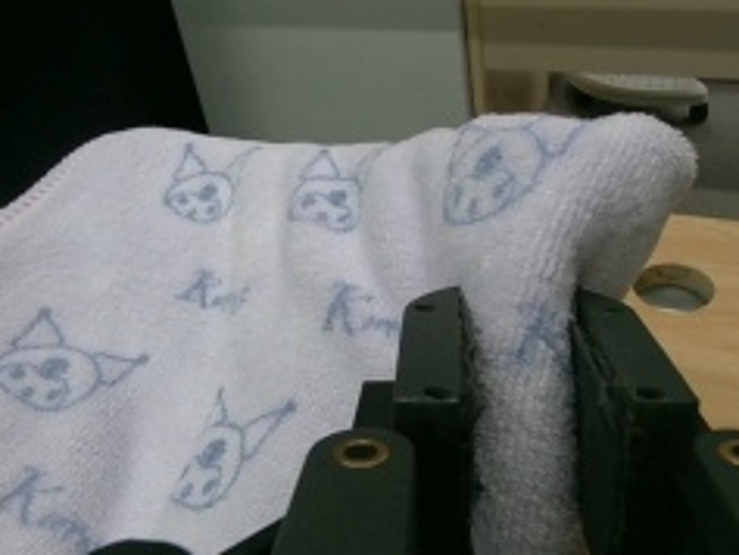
Input: The towel at [107, 397] closer than 9 centimetres to the lens?
Output: no
Input: The surface at [282, 360] closer than 20 centimetres to the lens?
Output: yes
Input: The surface at [662, 506] closer than 3 centimetres to the lens?
Output: no
Input: The surface at [226, 388] closer than 20 centimetres to the lens?
Output: yes
